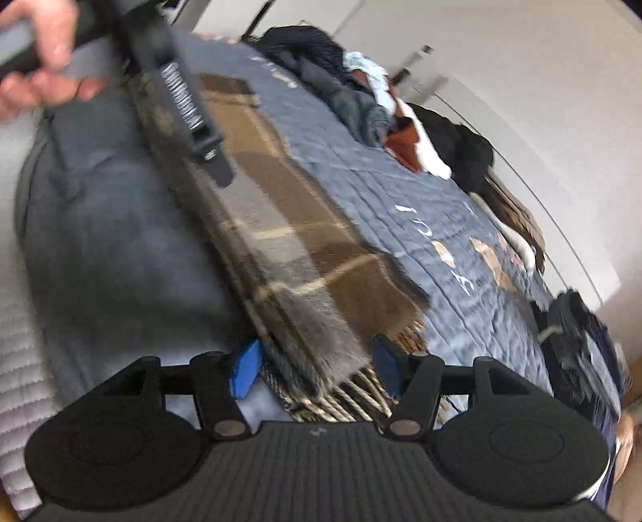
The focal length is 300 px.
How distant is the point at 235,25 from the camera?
149.1 cm

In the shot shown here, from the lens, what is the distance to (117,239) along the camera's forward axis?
145 mm

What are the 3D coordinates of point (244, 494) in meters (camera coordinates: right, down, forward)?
(-0.012, 0.037, 0.038)

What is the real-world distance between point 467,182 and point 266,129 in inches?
48.95

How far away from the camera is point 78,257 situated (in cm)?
12.3

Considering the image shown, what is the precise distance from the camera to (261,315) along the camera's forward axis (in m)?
0.161

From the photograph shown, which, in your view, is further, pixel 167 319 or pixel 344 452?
pixel 167 319

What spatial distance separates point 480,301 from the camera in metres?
0.483

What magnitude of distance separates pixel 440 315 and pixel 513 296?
54.1 centimetres

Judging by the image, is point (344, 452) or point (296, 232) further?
point (296, 232)

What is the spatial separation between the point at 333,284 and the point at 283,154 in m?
0.175

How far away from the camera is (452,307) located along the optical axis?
0.386 metres

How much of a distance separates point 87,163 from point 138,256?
9.8 cm

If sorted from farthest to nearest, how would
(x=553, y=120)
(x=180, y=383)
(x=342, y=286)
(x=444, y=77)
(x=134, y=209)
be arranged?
(x=444, y=77) → (x=553, y=120) → (x=342, y=286) → (x=134, y=209) → (x=180, y=383)

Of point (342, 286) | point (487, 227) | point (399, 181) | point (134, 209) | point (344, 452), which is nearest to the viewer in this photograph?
point (344, 452)

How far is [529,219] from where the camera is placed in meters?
1.253

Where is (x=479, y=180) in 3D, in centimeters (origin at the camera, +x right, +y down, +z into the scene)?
(78.3, -43.7, 125.0)

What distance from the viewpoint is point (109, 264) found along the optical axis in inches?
5.29

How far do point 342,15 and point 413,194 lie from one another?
2304 mm

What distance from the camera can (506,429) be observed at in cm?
5.0

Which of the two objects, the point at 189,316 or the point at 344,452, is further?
the point at 189,316

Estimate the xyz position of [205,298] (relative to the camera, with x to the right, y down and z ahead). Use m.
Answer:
(-0.064, 0.015, 0.161)

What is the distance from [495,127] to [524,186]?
0.400 metres
